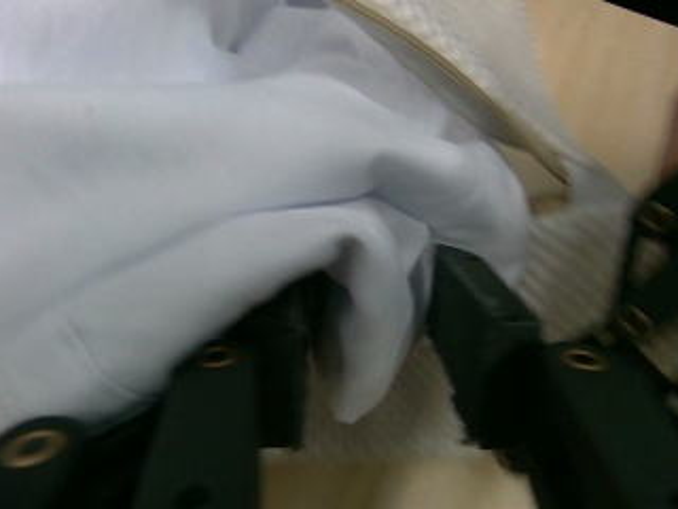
(1) Estimate the camera's range to the surface at column 564, row 278. Use cm. Digits only.
Solution: 12
(2) Give me the direct distance from the surface at column 609, row 361 to the surface at column 623, row 317. Use cm. Digits only.
Solution: 2
(3) Tell me the distance between the camera and the surface at column 382, row 423. Use cm. Digits only.
Solution: 11
(4) please estimate depth for the surface at column 132, row 404
Use cm. Digits only.
Solution: 7
(5) Depth reading at the surface at column 623, row 317, in cm? Digits only.
Solution: 8
(6) Please report how much more distance separates the camera from the surface at column 494, row 478 than from the surface at column 501, row 442. Use cm. Digits only.
Solution: 4
(7) The surface at column 609, row 361 — depth, in cm? Digits only.
Solution: 7
(8) Now find how far the surface at column 494, row 478 is from the surface at column 382, row 423. Use cm. Digits only.
Solution: 3
